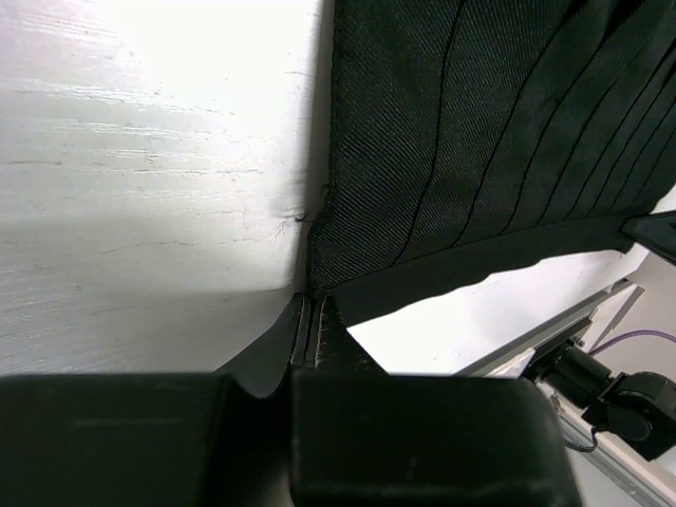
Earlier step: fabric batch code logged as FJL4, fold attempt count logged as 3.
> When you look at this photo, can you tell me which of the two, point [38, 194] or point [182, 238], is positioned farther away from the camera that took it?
Point [182, 238] is more distant.
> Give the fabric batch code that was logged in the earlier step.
The fabric batch code logged was FJL4.
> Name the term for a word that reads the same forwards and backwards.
A word that reads the same forwards and backwards is called a palindrome.
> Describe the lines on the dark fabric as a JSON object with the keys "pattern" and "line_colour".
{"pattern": "roughly parallel lines", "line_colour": "black"}
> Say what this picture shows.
A black gripper is at the edge of a dark piece of fabric with lines running across it, lying on a white, wood-grained surface, with black equipment visible at the lower right.
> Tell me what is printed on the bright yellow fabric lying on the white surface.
The fabric is black rather than yellow, and no print is visible on it.
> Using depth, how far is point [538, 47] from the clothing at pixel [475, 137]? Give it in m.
~0.040 meters
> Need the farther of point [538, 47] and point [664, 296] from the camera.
Point [664, 296].
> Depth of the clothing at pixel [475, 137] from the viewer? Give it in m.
The clothing at pixel [475, 137] sits about 0.166 meters away.
